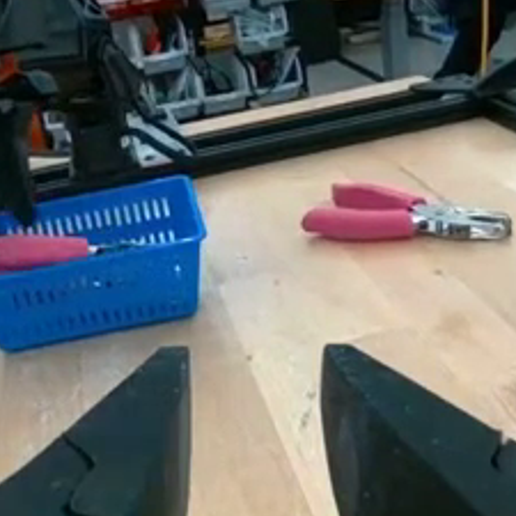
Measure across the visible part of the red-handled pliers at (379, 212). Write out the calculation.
Physical span ≈ 12.6 cm
Opposite edges: (308, 212), (498, 212)
Apparent span = 498 - 308 = 190 px
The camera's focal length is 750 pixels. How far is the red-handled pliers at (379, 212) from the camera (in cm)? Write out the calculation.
Depth = focal length · physical span / apparent span = 750 · 12.6 / 190 = 49.7 cm
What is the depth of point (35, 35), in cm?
42.7
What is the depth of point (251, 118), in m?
0.780
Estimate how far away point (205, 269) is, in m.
0.521
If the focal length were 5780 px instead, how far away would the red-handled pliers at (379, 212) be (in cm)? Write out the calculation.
Depth = focal length · physical span / apparent span = 5780 · 12.6 / 190 = 383.3 cm
